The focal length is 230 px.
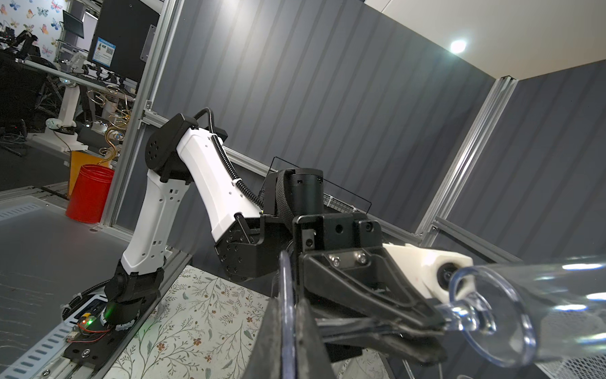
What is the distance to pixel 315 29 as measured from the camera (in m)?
0.685

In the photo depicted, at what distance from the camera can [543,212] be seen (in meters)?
0.561

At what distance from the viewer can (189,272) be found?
2.363 feet

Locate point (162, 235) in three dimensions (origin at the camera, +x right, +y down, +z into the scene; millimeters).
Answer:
(-283, 85, 442)

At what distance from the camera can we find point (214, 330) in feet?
1.912

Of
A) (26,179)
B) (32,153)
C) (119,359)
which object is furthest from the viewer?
(32,153)

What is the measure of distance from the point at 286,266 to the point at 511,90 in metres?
0.989

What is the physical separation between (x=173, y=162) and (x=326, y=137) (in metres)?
0.491

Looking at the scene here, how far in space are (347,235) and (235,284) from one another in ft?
2.272

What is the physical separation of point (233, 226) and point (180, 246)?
0.634m

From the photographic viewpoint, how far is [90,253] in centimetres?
60.3

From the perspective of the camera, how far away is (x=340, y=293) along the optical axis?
0.136 meters

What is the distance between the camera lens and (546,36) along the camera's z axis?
1.859 ft

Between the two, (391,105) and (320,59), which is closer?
(320,59)

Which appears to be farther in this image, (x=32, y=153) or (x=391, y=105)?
(x=32, y=153)

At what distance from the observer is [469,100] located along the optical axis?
77.6cm

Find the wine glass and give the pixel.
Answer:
(557,300)

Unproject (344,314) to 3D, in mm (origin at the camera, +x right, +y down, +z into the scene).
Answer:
(26, 76, 152)
